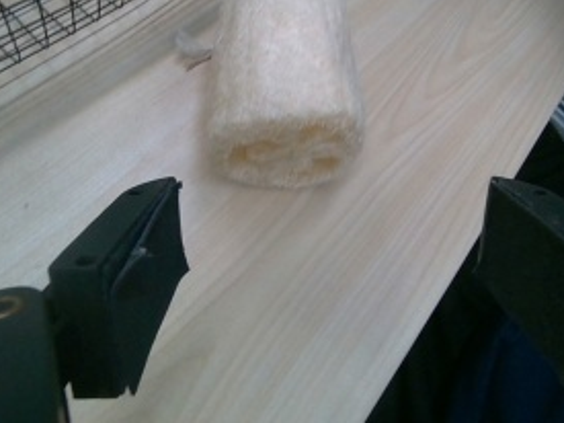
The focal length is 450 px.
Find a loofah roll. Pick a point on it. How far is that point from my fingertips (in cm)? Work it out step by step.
Where the fingertips would meet: at (329, 202), depth: about 11.2 cm
Loofah roll: at (284, 118), depth: about 15.1 cm
Ahead = object depth - fingertip depth = 15.1 - 11.2 = 3.9 cm
Right of the fingertips: about -1.2 cm
Down from the fingertips: about -2.6 cm
Distance = sqrt(ahead^2 + right^2 + down^2) = sqrt(3.9^2 + (-1.2)^2 + (-2.6)^2) = 4.8 cm
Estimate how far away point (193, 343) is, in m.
0.17
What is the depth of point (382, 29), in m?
0.27
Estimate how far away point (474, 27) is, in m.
0.30
